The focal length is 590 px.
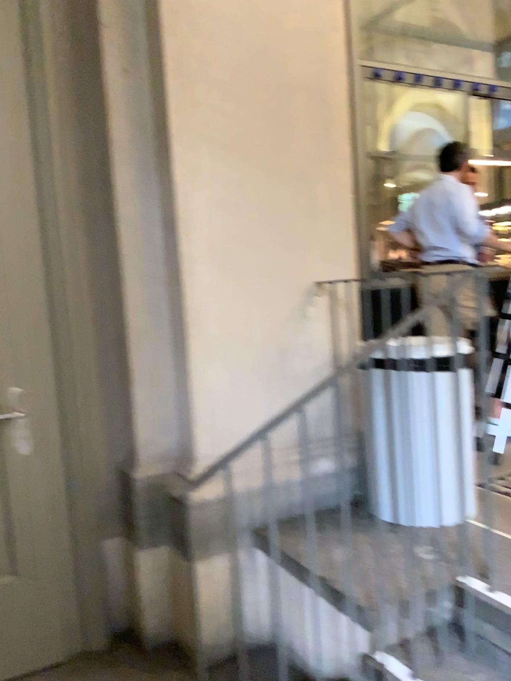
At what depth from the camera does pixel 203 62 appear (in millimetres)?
2344

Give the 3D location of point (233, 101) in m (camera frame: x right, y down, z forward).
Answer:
(-0.09, -0.98, 2.42)

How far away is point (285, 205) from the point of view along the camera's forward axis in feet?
8.42

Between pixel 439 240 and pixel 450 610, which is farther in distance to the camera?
pixel 439 240

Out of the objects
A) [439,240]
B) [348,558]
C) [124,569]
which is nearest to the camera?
[348,558]

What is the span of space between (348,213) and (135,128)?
3.37 feet

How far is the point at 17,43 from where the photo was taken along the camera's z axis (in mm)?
2228

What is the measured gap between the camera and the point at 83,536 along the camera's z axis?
2.47 meters

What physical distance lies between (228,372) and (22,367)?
811 mm

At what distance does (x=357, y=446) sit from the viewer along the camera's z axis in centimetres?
262

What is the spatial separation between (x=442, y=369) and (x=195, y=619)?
1363 millimetres

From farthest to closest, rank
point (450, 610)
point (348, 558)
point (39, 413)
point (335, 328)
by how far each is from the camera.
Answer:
1. point (335, 328)
2. point (39, 413)
3. point (348, 558)
4. point (450, 610)

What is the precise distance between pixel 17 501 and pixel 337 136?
206 cm

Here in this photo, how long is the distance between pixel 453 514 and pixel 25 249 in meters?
1.98

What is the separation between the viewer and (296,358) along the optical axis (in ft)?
8.58

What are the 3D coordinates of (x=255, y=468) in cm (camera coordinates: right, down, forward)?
(0, 54, 250)

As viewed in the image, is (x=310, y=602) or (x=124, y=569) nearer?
(x=310, y=602)

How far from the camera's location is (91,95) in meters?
2.46

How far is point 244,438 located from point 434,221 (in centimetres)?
191

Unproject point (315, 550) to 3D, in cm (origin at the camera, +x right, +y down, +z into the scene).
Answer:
(22, 77, 216)

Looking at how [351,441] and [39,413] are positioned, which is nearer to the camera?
[39,413]

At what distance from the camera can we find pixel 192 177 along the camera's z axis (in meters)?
2.35

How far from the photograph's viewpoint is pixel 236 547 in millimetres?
2337
